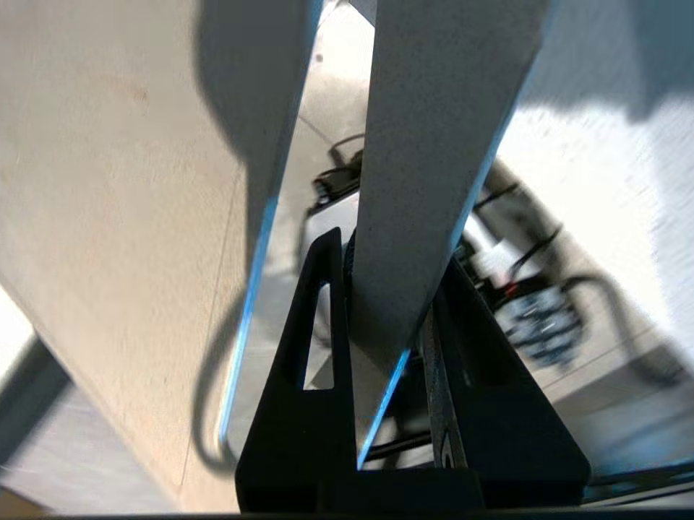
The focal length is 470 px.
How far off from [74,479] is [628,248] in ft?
6.918

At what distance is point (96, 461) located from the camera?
169.4 centimetres

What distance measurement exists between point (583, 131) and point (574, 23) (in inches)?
2.18

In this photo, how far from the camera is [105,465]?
5.549ft

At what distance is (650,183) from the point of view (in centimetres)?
26.5

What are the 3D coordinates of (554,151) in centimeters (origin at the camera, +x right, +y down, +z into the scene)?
(11.8, -6.2, 26.7)

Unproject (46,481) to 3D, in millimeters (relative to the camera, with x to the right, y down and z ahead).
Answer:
(-1193, 880, 1802)

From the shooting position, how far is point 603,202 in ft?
0.895

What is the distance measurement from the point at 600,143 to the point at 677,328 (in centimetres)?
12.3

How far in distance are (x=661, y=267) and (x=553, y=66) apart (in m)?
0.134

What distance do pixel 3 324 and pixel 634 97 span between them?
471 millimetres

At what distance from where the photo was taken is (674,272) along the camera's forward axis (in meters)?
0.275

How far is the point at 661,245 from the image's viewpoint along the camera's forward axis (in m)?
0.275

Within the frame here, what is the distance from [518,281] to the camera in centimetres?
96.7

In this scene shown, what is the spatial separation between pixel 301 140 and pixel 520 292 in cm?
57.4

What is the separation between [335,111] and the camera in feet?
3.320

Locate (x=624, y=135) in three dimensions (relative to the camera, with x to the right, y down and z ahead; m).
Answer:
(0.151, -0.068, 0.256)

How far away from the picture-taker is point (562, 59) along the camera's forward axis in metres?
0.248
